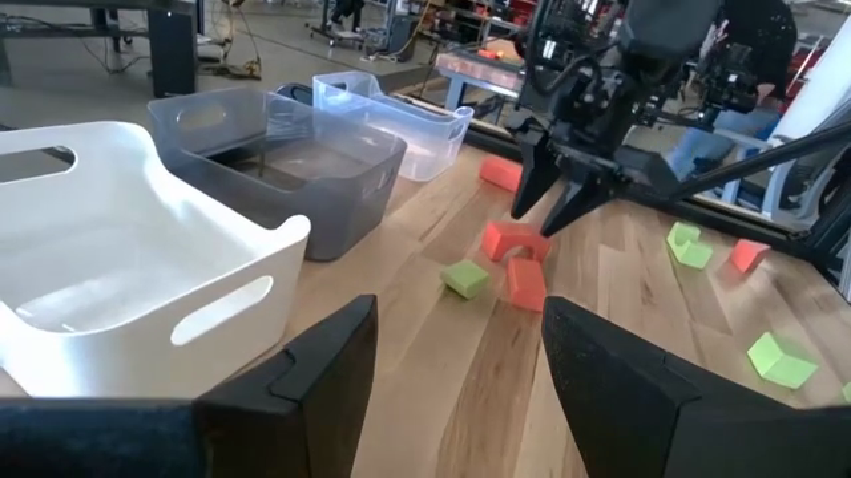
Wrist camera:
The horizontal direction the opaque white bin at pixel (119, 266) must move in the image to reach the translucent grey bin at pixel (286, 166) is right.
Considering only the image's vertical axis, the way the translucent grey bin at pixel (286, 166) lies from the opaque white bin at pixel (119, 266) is up.
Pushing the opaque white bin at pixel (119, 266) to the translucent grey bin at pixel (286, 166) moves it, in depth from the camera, farther
